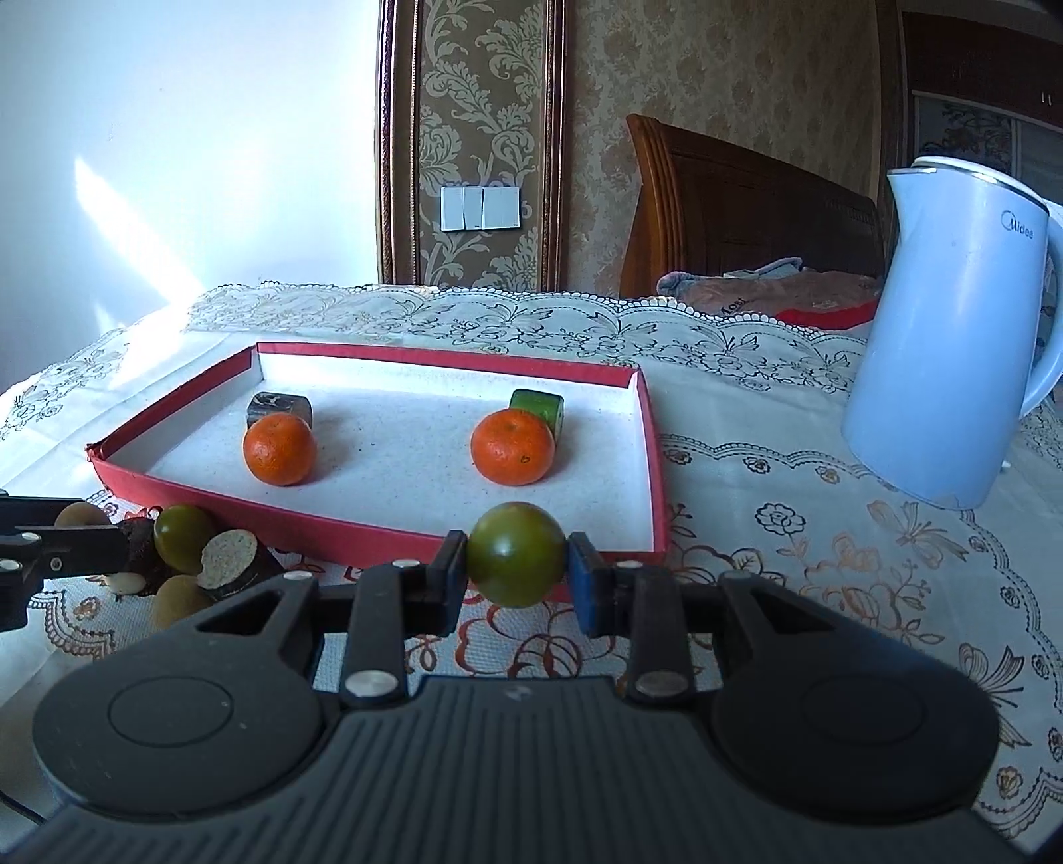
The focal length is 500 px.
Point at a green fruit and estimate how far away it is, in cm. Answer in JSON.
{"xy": [515, 562], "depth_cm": 12.7}
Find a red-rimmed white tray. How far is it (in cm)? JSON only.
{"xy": [392, 481], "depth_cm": 27.0}
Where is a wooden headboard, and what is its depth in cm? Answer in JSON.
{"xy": [717, 205], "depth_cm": 118.5}
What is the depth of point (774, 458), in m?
0.295
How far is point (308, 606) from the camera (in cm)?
7.8
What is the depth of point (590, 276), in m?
1.207
